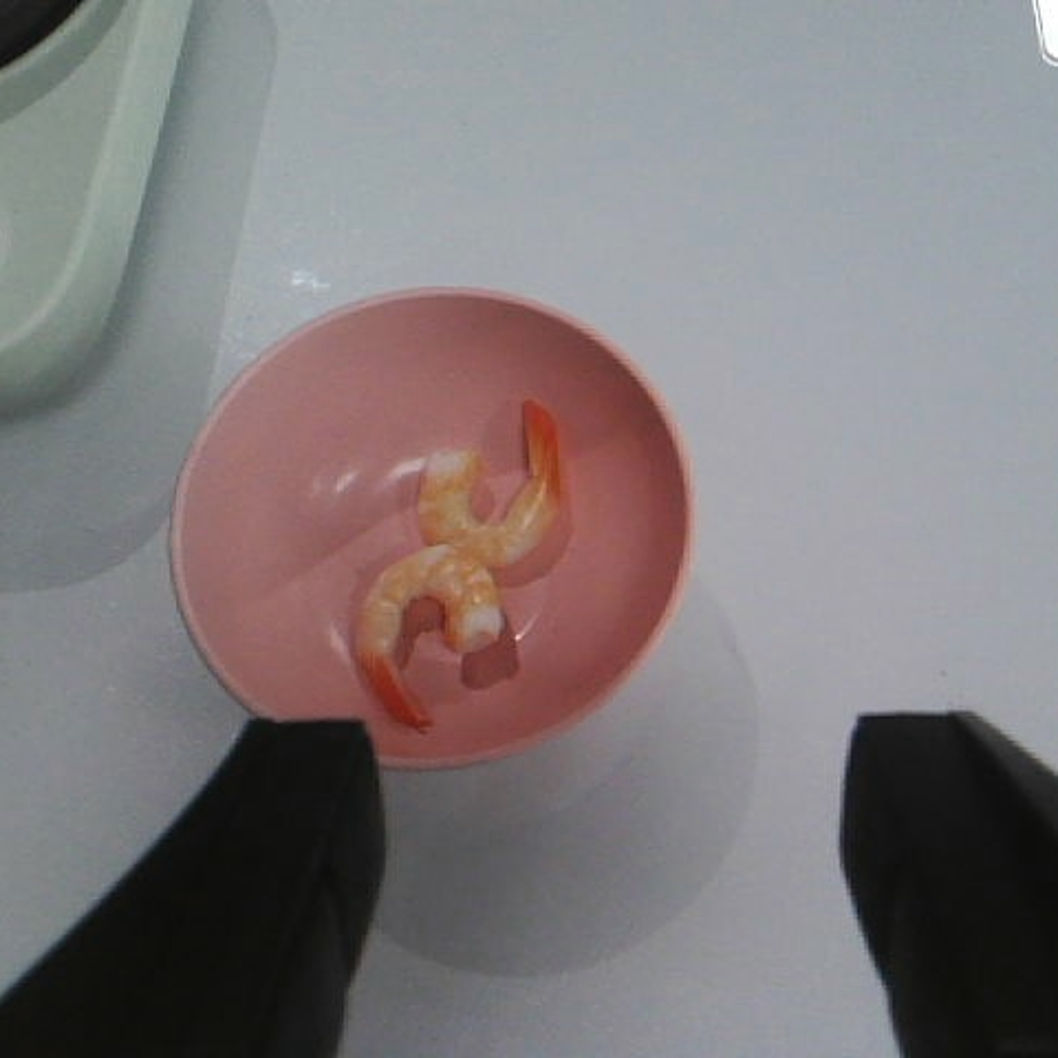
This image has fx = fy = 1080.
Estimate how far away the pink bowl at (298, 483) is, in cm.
28.6
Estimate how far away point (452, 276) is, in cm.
38.3
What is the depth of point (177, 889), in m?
0.094
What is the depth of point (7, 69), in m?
0.336
